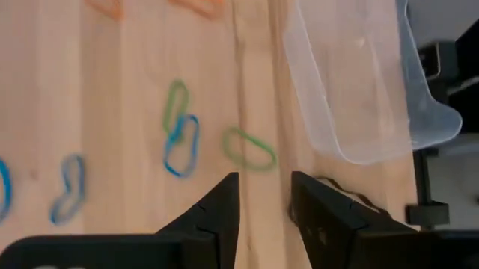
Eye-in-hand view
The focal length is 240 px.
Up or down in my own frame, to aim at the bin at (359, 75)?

up

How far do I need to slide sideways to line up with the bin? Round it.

right 14 cm

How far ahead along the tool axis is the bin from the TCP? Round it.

23 cm

